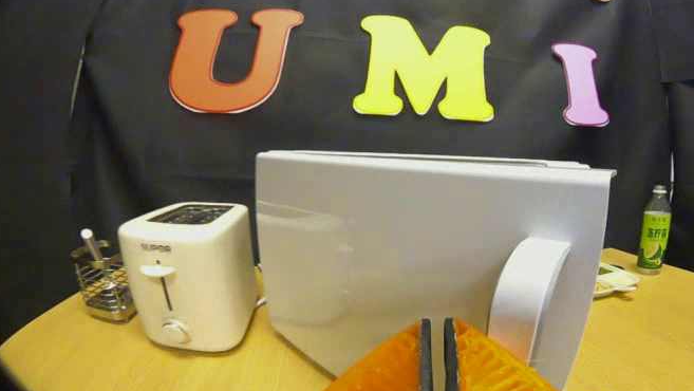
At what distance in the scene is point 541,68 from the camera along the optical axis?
72.6 cm

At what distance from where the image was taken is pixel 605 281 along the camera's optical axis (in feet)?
1.474

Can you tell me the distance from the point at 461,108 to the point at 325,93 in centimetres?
31.9

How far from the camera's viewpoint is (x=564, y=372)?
121mm

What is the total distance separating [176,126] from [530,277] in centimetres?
76.9

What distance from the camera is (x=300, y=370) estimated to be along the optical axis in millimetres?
312

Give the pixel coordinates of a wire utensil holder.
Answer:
(98, 279)

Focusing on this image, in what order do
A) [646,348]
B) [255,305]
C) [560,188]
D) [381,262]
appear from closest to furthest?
1. [560,188]
2. [381,262]
3. [646,348]
4. [255,305]

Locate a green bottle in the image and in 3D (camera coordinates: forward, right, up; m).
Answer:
(655, 226), at (0.438, 0.568, -0.081)

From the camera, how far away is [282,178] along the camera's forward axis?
27.7cm

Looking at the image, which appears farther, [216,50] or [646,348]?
[216,50]

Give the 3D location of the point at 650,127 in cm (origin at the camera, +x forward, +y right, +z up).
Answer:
(72.8, 93.9, 24.3)

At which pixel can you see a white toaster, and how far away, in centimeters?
(189, 274), 30.9 centimeters

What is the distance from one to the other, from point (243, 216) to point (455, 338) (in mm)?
380

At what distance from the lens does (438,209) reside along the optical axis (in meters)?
0.165

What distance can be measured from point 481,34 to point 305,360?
86.9 centimetres

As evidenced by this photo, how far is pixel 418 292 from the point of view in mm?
178

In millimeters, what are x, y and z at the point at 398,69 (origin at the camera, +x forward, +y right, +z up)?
(729, 107, 332)

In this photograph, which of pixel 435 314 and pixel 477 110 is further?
pixel 477 110

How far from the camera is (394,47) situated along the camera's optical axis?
724mm
